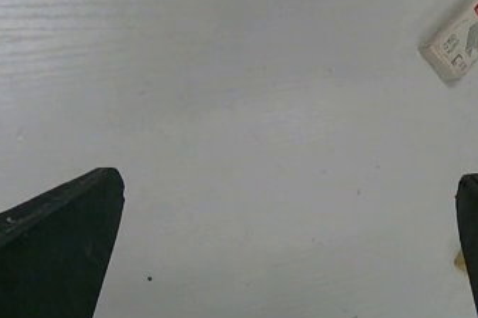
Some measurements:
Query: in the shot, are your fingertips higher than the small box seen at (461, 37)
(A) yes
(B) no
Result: (B)
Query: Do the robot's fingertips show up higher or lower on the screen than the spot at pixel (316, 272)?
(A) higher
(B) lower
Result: (A)
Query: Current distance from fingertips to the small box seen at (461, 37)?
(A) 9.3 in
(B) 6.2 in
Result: (A)
